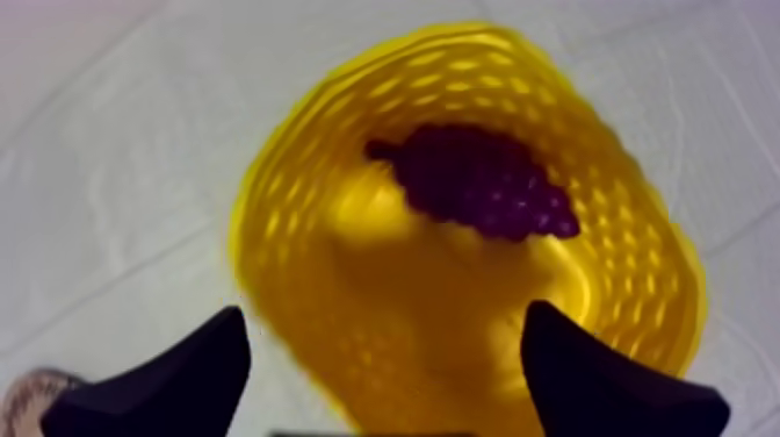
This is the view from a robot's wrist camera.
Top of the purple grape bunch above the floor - 1 inch.
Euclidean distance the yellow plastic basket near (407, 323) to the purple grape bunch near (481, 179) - 4 inches.
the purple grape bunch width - 2 inches.
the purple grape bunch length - 5 inches.
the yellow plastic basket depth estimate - 11 inches.
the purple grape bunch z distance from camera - 11 inches.
